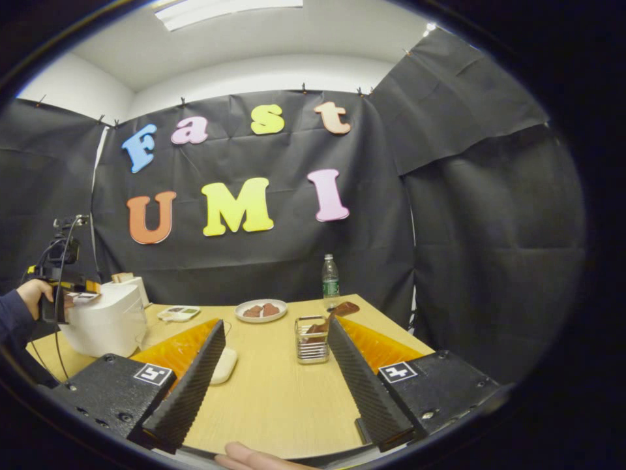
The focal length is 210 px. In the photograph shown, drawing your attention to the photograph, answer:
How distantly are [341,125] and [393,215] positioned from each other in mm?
668

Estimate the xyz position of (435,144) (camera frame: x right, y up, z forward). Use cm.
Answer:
(61.3, 48.0, 78.6)

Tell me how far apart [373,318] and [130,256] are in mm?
1145

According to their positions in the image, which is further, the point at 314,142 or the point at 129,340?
the point at 314,142

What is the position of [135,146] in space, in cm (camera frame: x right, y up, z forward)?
(-97.0, 60.2, 76.1)

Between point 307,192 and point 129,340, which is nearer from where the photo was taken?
point 129,340

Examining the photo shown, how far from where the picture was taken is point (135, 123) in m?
0.742

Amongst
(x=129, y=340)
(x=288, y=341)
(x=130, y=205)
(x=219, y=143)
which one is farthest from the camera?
(x=219, y=143)

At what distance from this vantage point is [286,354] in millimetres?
450

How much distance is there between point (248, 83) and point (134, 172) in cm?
106.3

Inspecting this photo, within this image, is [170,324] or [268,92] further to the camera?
[268,92]

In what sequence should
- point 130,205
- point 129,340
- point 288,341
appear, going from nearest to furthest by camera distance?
1. point 129,340
2. point 288,341
3. point 130,205

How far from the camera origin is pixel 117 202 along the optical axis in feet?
2.367

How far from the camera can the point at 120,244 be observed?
2.370 feet

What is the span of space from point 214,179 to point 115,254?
0.712 metres

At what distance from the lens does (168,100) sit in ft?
3.128

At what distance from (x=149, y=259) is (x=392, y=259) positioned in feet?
4.139

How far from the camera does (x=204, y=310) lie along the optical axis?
29.68 inches

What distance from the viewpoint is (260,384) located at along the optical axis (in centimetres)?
31.7

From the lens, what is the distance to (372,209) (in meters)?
1.064

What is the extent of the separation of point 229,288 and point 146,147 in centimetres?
102.7

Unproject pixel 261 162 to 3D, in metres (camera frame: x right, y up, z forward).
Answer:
(-0.259, 0.439, 1.018)

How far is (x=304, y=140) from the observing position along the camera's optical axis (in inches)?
41.63
